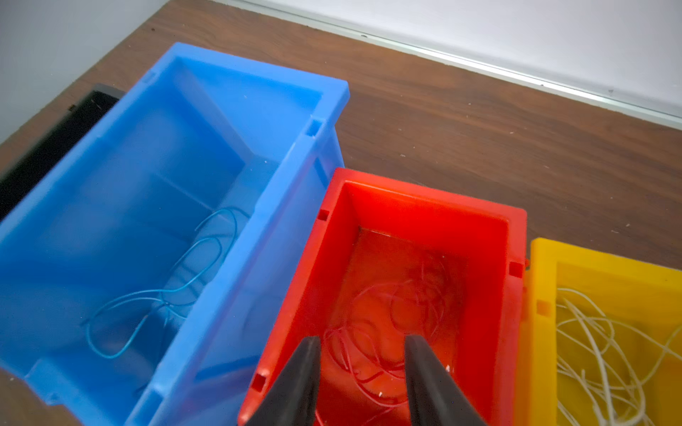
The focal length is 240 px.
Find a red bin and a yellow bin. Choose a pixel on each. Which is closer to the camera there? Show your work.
Red bin: at (413, 261), depth: about 21.1 cm
Yellow bin: at (609, 286), depth: about 13.8 cm
Compare the depths: 13.8 < 21.1
Closer to the camera: yellow bin
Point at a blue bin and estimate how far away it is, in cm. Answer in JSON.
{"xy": [216, 141], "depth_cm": 23.5}
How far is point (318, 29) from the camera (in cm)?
37.6
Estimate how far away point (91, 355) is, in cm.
17.3
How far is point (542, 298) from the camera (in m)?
0.122
